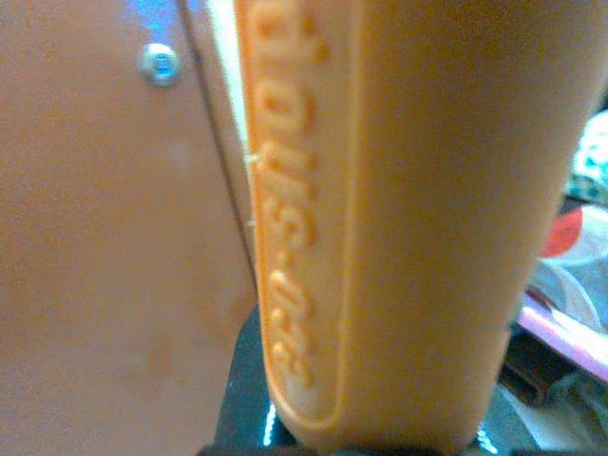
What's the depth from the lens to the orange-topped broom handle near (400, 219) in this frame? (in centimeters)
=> Depth: 4.8 centimeters.
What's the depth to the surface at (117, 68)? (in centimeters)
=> About 51.7 centimeters.
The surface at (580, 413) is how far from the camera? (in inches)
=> 30.7 inches from the camera.
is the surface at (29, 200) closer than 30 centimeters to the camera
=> no
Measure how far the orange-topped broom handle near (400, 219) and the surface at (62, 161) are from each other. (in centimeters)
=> I'd say 60.9 centimeters.
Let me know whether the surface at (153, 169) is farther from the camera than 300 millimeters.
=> yes
